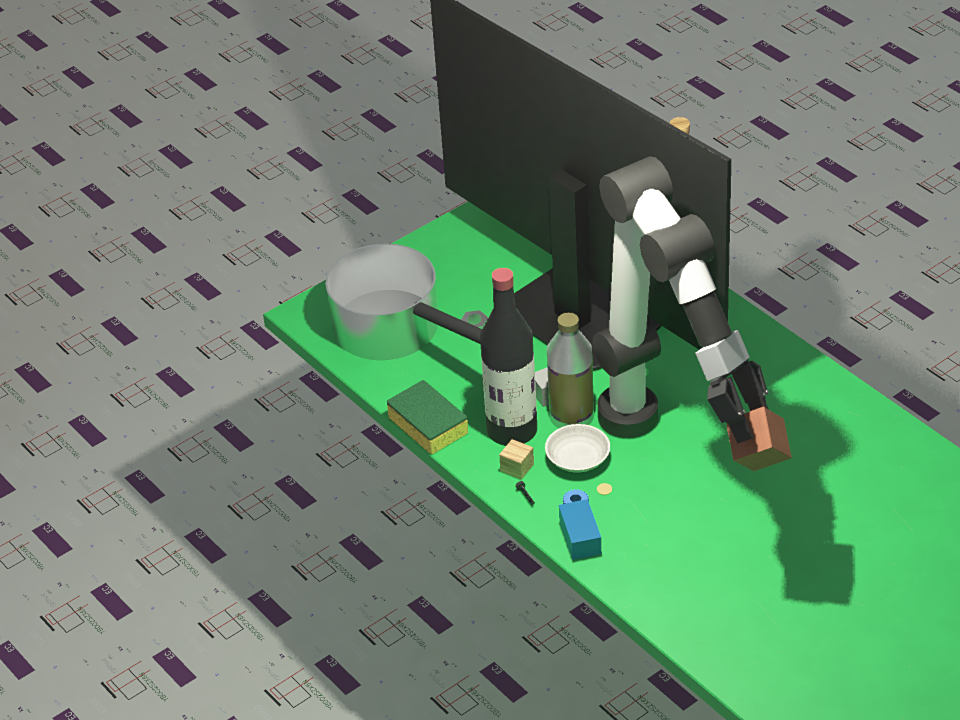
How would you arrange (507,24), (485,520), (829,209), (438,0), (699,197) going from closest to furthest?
(699,197) < (438,0) < (485,520) < (829,209) < (507,24)

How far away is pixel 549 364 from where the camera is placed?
11.192 feet

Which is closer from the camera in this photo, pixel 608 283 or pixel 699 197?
pixel 699 197

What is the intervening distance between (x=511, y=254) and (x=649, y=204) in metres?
0.685

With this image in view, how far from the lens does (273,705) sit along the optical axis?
400.2 centimetres

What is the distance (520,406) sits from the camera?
3410 mm

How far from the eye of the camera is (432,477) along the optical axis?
4385mm

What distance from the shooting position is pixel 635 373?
339.7 cm

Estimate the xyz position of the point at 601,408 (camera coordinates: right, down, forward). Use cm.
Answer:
(17.9, 7.2, 346.0)

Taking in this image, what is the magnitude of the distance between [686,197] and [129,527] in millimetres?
1504

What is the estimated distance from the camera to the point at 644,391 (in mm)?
3443

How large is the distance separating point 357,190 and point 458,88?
146.0 cm

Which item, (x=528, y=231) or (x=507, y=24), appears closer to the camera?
(x=528, y=231)

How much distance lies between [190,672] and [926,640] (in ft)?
4.743

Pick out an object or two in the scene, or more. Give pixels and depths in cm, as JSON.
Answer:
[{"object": "pot", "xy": [387, 302], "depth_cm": 370.9}, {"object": "block", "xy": [580, 529], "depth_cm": 328.2}]

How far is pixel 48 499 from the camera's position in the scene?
14.426 feet

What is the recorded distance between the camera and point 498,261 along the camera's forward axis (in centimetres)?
377.4

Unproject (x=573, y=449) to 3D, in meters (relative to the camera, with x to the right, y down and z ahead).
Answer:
(0.137, 0.132, 3.443)
